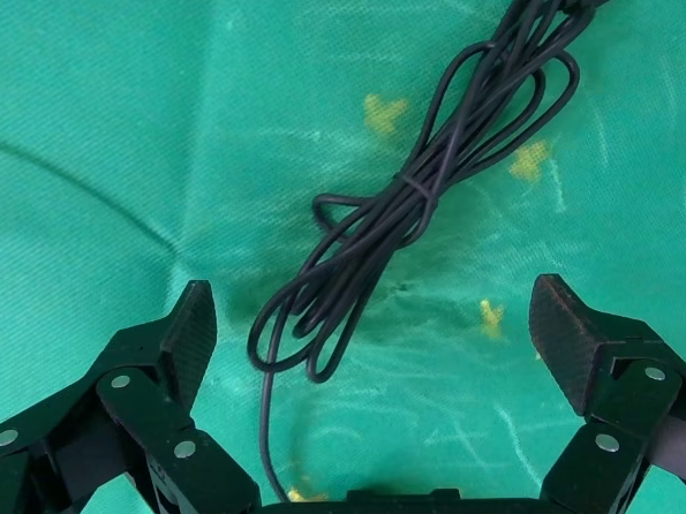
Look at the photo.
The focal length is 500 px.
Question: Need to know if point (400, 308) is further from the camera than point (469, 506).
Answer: Yes

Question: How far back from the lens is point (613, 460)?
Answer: 3.0 in

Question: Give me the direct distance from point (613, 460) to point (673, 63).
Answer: 6.5 in

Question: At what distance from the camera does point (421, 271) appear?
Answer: 7.1 in

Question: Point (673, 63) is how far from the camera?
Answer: 7.2 in

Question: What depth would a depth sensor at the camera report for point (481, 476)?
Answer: 8.1 in

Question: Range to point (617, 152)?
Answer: 7.3 in

